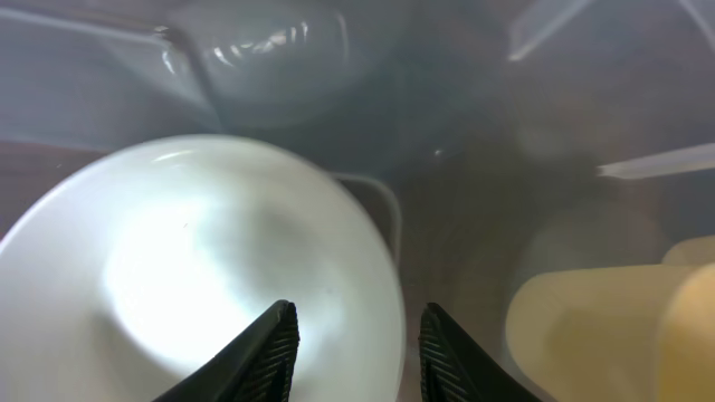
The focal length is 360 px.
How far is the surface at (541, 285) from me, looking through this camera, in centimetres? Approximately 18.7 centimetres
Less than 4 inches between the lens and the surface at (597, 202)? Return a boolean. False
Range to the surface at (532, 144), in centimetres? Approximately 20.8 centimetres
